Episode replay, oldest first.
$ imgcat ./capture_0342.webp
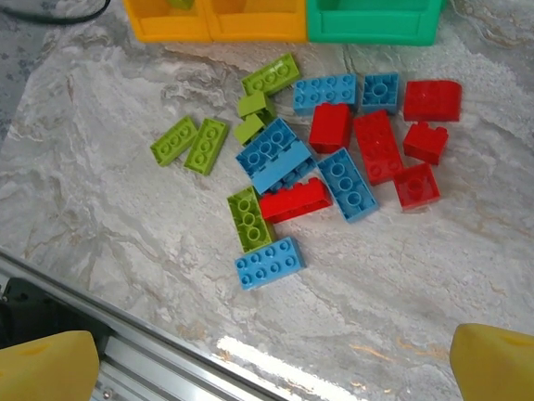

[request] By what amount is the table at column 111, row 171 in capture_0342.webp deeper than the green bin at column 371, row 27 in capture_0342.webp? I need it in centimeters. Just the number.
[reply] 14.6
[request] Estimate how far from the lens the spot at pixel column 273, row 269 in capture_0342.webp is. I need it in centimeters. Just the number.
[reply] 34.5
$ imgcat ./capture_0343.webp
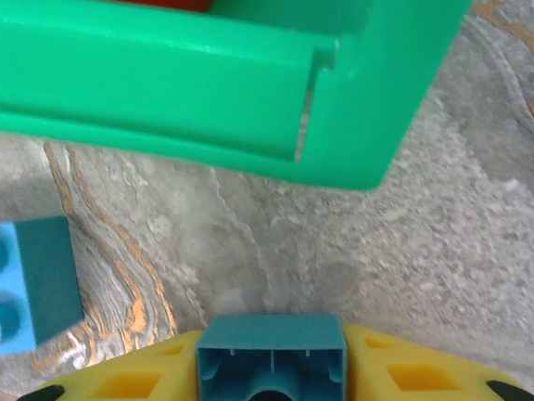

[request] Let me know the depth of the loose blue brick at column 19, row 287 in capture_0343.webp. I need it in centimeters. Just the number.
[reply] 8.4
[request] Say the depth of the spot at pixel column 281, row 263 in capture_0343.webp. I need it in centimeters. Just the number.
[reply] 9.7
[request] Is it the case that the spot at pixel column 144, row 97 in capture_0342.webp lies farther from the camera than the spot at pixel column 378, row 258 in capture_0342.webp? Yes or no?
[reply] Yes
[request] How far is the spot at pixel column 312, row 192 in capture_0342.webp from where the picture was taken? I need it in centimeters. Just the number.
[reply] 33.3
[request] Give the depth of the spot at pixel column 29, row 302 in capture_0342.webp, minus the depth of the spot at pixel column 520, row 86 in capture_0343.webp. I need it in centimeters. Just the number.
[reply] 34.9
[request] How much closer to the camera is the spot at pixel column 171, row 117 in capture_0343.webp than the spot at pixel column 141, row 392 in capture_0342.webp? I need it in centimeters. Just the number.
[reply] 33.3
